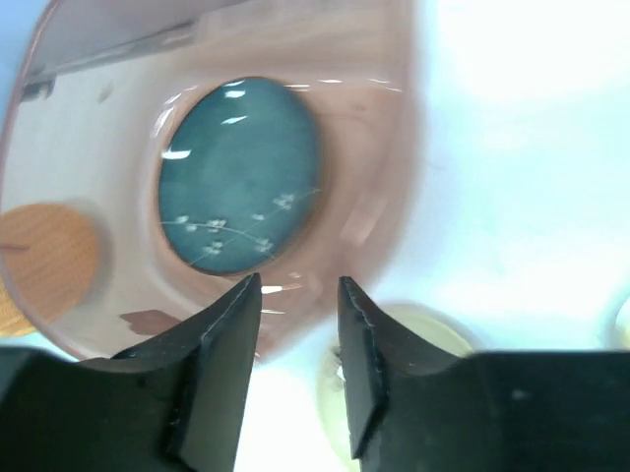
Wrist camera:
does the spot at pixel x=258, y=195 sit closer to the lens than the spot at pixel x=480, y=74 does no
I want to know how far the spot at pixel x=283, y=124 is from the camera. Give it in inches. 15.7 inches
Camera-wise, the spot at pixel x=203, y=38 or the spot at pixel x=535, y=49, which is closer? the spot at pixel x=535, y=49
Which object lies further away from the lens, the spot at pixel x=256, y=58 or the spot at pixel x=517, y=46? the spot at pixel x=256, y=58
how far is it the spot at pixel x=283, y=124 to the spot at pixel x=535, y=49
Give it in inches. 9.3 inches
